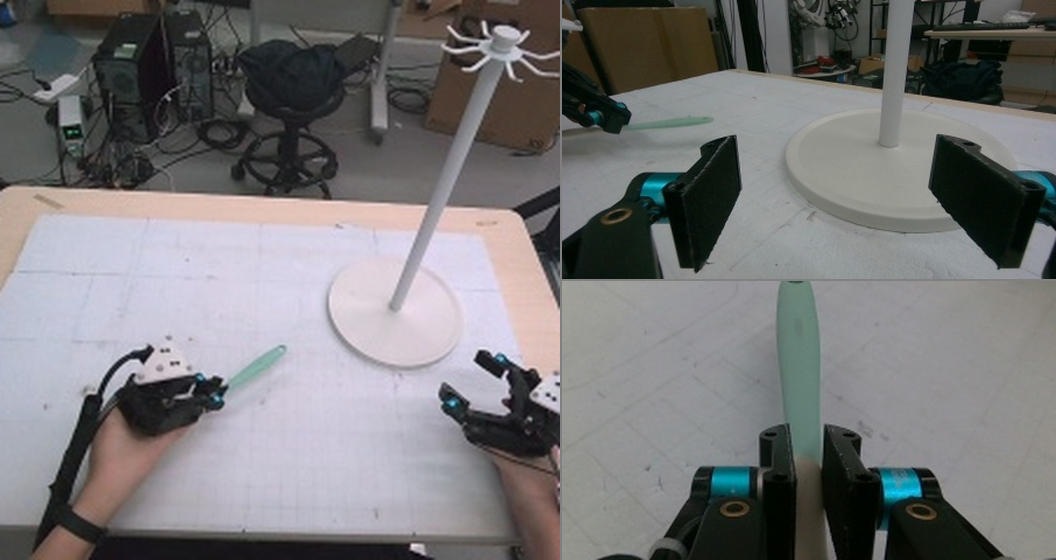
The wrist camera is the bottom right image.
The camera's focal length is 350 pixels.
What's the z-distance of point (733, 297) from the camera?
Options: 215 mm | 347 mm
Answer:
215 mm
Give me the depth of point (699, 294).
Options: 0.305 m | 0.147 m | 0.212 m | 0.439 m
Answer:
0.212 m
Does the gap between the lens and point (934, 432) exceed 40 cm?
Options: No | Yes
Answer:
No
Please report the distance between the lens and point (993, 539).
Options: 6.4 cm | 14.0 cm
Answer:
14.0 cm
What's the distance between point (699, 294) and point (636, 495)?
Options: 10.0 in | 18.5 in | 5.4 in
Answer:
5.4 in
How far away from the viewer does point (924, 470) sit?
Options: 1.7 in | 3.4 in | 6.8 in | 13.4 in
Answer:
3.4 in
